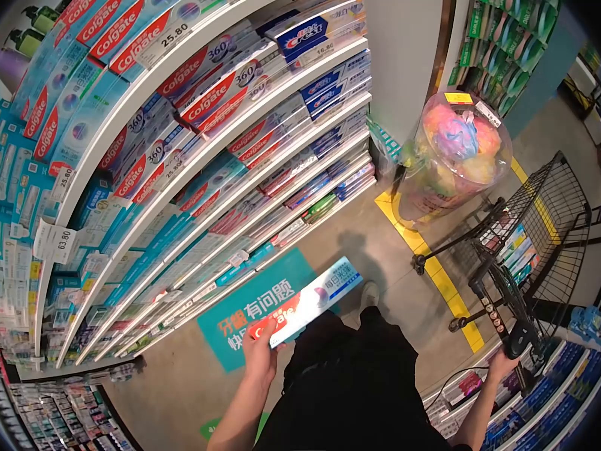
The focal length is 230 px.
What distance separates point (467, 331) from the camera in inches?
41.31

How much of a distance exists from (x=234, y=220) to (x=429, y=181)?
68.0 centimetres

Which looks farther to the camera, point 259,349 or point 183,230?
point 183,230

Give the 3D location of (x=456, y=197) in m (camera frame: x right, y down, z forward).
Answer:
(0.486, -0.086, 0.597)

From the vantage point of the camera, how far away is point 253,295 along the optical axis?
5.063ft

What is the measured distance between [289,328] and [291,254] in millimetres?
1131

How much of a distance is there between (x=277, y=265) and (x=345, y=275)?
1175 mm

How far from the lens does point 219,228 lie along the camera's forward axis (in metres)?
0.80

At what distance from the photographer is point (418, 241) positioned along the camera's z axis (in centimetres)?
129.2

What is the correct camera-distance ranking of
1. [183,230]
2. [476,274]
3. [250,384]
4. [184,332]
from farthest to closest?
[184,332], [183,230], [476,274], [250,384]

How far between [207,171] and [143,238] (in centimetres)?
29.9

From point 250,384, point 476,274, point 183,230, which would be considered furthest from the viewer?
point 183,230

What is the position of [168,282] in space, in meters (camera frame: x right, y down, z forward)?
(-0.602, 0.262, 0.914)

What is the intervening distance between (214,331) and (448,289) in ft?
5.53

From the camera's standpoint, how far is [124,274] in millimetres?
662

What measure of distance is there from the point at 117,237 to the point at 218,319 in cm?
125.8

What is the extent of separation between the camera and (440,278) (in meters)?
1.21

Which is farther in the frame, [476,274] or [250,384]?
[476,274]

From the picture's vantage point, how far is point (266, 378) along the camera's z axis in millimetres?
346

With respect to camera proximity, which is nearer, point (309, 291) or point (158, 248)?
point (309, 291)

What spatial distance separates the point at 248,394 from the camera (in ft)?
1.04

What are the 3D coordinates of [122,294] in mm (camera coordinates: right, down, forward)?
(-753, 294, 735)

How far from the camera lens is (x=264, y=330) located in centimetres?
37.8
